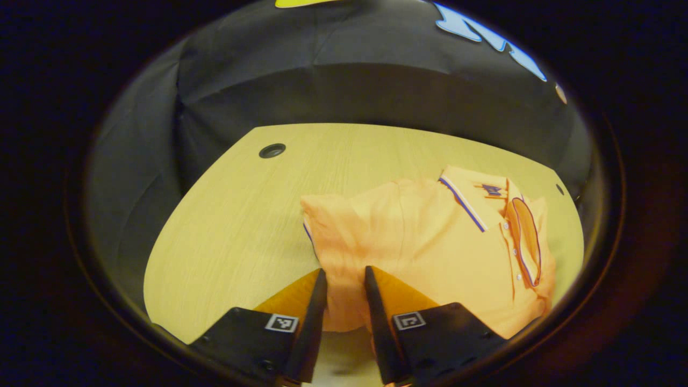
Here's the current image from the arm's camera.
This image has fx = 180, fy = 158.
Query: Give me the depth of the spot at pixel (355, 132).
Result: I'd estimate 14.2 in.
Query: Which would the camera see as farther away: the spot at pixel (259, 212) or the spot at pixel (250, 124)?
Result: Looks like the spot at pixel (250, 124).
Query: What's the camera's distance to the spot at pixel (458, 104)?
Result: I'd estimate 11.6 in.
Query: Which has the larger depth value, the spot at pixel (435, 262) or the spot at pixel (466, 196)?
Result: The spot at pixel (466, 196) is deeper.
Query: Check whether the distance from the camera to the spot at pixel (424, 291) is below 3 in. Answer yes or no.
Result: no
